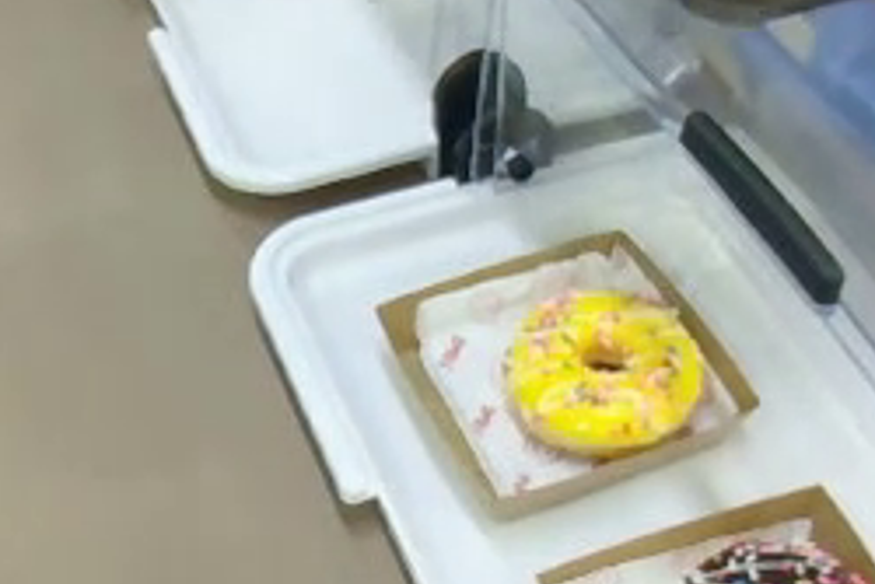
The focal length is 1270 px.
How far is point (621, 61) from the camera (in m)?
0.48
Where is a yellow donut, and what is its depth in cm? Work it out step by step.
Position in the image: (600, 368)
Opposite edges: (505, 374), (701, 374)
Size in pixels = 701 - 505 = 196 px
Actual size ≈ 9.3 cm
Depth = focal length · actual size / size in pixels = 1270 · 9.3 / 196 = 60.3 cm
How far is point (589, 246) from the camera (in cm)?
63.7
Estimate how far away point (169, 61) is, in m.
0.77
